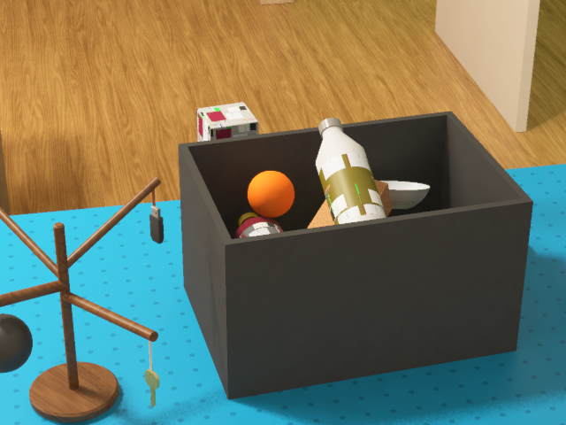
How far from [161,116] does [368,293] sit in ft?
8.21

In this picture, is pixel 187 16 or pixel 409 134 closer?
pixel 409 134

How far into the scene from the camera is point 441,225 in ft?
5.07

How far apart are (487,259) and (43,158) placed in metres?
2.36

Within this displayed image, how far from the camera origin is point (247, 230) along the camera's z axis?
165.3 cm

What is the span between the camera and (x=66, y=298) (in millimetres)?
1506

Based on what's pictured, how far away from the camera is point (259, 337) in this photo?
155.3 cm

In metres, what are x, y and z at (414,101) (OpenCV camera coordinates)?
(0.411, -0.348, 4.091)

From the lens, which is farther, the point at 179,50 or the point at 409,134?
the point at 179,50

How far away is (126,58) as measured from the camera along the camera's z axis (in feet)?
14.34

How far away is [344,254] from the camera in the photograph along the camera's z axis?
1527 millimetres

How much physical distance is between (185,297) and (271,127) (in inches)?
85.85

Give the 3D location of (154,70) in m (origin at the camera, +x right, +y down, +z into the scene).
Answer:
(-0.423, -0.466, 4.290)

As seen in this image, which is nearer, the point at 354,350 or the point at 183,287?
the point at 354,350

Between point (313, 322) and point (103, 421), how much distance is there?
27.5cm

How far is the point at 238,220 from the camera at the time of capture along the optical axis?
176.2 centimetres

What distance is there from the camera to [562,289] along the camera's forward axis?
1.80 metres
